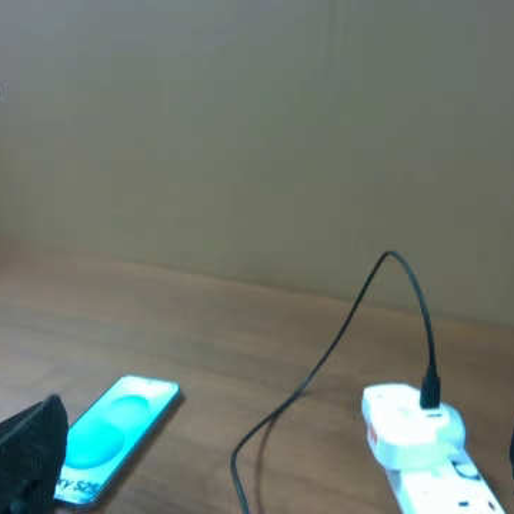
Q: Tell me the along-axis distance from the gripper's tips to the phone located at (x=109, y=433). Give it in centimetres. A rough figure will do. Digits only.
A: 22
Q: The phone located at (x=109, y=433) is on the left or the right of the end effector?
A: left
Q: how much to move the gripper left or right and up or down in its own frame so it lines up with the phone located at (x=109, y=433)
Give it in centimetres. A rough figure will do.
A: 16 left; 23 down
